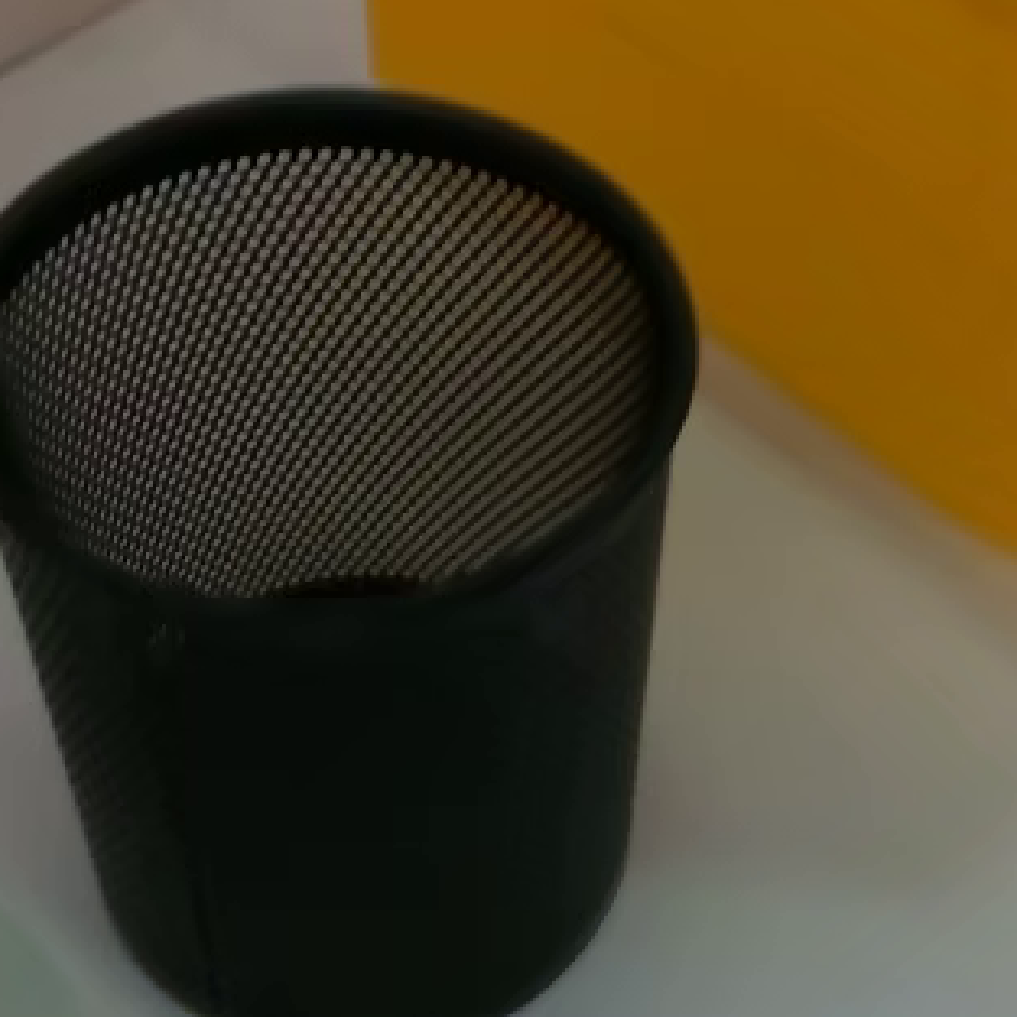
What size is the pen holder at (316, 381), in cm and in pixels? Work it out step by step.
Actual size ~ 12.5 cm
Opposite edges: (227, 102), (531, 994)
Apparent size = sqrt((531 - 227)**2 + (994 - 102)**2) = 942 px
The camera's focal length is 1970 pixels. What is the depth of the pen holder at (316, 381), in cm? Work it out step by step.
Distance from the camera = focal length * actual size / apparent size = 1970 * 12.5 / 942 = 26.1 cm
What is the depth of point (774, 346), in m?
0.345
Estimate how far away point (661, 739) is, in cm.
30.8
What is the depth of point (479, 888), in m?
0.245
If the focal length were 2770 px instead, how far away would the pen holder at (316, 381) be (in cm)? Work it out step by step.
Distance from the camera = focal length * actual size / apparent size = 2770 * 12.5 / 942 = 36.8 cm
